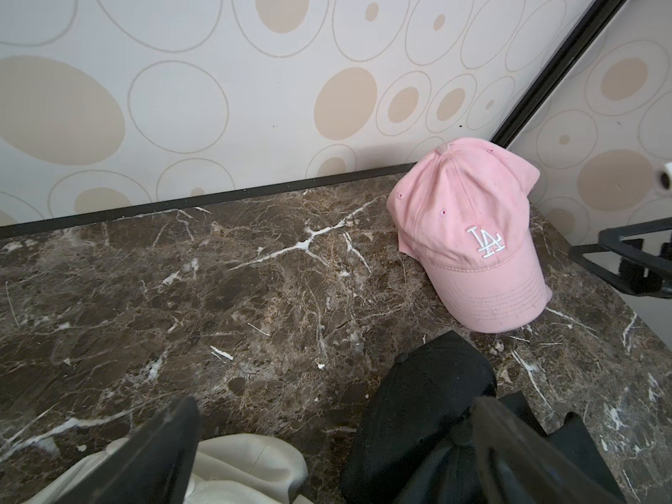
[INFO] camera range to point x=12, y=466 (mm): 210
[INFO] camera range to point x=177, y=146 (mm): 355
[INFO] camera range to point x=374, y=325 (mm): 349
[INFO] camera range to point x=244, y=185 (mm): 444
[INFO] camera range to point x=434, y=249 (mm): 352
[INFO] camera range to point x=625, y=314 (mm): 472
